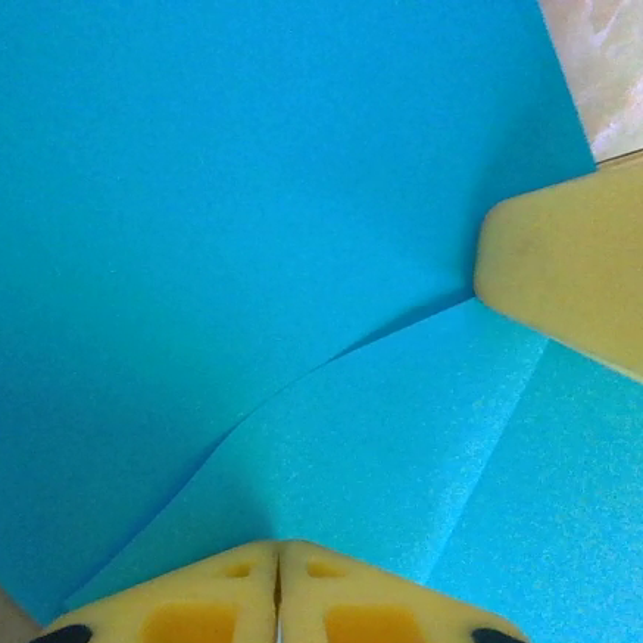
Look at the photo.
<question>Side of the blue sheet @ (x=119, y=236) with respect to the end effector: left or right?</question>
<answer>left</answer>
